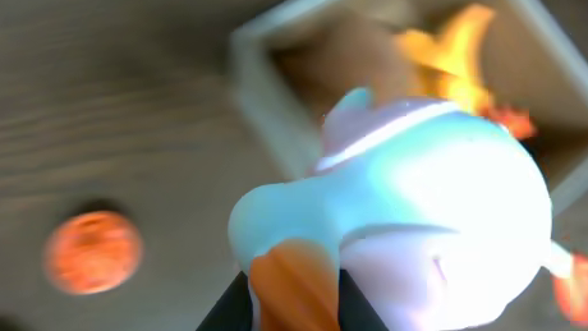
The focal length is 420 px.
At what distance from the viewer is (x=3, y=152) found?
29.3cm

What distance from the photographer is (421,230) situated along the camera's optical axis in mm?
96

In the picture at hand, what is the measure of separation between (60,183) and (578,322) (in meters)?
0.43

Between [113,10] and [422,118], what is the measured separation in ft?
1.00

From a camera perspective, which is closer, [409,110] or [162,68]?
[409,110]

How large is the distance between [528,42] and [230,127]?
0.730 feet

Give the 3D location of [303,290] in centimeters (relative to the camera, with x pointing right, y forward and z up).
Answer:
(0.2, 7.1, -2.1)

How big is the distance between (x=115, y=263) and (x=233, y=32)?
0.652 ft

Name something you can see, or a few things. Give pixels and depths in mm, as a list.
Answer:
- small orange ball [93,251]: 270 mm

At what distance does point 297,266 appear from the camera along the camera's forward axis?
71 millimetres

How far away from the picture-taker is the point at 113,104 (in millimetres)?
313

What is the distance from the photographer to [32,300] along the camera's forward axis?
0.929ft

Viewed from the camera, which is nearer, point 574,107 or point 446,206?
point 446,206

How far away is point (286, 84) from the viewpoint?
274 millimetres

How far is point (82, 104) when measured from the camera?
30.9 cm

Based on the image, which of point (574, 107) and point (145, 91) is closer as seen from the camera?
point (574, 107)

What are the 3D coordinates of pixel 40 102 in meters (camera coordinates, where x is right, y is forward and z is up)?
(-0.190, 0.303, 0.047)

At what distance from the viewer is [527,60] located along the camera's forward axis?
11.37 inches
